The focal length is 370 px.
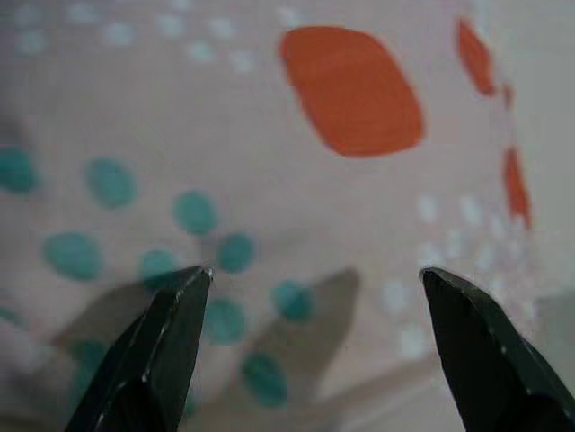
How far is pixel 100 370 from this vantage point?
0.069m

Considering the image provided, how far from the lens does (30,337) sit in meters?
0.096

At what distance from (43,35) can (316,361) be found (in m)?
0.131

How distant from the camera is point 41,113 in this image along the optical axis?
0.332 ft

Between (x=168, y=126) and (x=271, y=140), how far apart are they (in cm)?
3.3

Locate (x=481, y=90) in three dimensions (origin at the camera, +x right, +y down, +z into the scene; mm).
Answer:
(94, -62, 180)

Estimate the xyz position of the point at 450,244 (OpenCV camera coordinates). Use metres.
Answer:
(0.064, 0.012, 0.147)

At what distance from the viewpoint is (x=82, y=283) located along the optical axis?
101 mm

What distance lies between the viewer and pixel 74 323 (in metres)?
0.100

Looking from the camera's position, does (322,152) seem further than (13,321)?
Yes

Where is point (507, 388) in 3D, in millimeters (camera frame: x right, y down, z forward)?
(43, 34, 72)

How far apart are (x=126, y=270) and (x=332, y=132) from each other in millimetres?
83

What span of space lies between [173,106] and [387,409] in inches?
5.15

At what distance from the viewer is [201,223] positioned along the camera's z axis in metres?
0.115

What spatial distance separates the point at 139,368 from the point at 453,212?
0.422ft

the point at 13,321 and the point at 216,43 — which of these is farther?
the point at 216,43

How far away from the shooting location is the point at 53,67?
10.4 centimetres

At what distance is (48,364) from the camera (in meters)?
0.097

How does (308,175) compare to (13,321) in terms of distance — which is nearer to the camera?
(13,321)

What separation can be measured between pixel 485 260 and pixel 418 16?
0.372 ft

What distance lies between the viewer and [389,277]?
0.438ft
